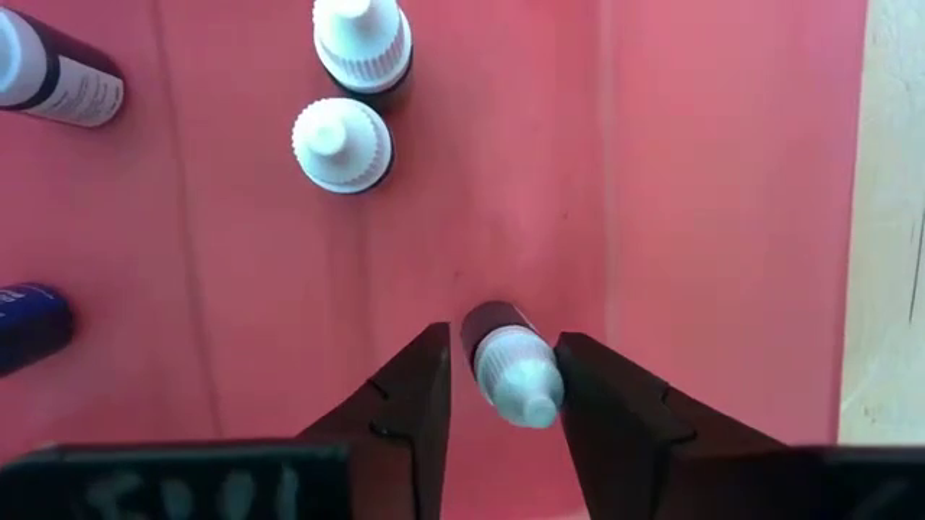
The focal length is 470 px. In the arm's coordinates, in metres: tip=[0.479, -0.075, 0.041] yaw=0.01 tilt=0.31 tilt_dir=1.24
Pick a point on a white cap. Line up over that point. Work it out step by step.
White cap: at (513, 367)
Going straight down, the gripper lands at: (509, 345)
Gap right in the image ≈ -0.002 m
Gap up in the image ≈ 0.000 m
Image right, in the arm's axes = (cos(yaw), sin(yaw)) = (cos(0.01), sin(0.01)) = (1.000, 0.010)
Image up, in the arm's axes = (-sin(yaw), cos(yaw)) = (-0.010, 1.000)
Move = gap right × image right + gap up × image up = -0.002 × (1.000, 0.010) + 0.000 × (-0.010, 1.000) = (-0.002, 0.000) m
New position = tip + move = (0.479, -0.075) + (-0.002, 0.000) = (0.477, -0.075) m
Distance to move = √((-0.002)² + 0.000²) = 0.002 m
Lined up already (within 0.02 m)? 0.002 < 0.02, so yes
